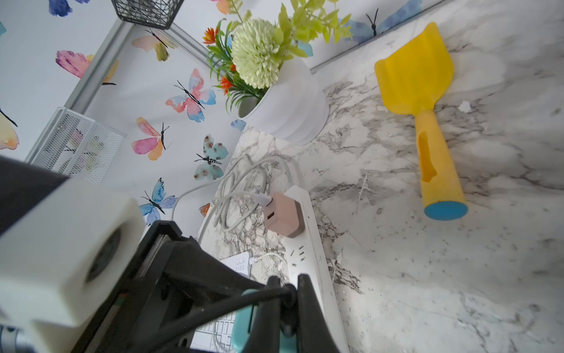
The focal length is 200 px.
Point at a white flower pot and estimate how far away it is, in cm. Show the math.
Pixel: (290, 113)
Endpoints: (265, 131), (318, 82)
Size in pixels = sqrt((318 - 265)**2 + (131 - 82)**2) = 72 px
Physical size ~ 10.8 cm
Depth = focal length * physical size / size in pixels = 200 * 10.8 / 72 = 30.0 cm
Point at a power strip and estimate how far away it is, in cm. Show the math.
Pixel: (306, 260)
Endpoints: (289, 277), (327, 267)
Size in pixels = sqrt((327 - 289)**2 + (277 - 267)**2) = 39 px
Physical size ~ 4.6 cm
Depth = focal length * physical size / size in pixels = 200 * 4.6 / 39 = 23.6 cm
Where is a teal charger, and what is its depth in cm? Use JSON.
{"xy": [245, 320], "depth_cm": 10.0}
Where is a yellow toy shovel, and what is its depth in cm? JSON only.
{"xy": [414, 75], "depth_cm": 22.4}
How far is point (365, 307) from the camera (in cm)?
18.1
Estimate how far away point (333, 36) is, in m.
0.20
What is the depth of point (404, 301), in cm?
16.0
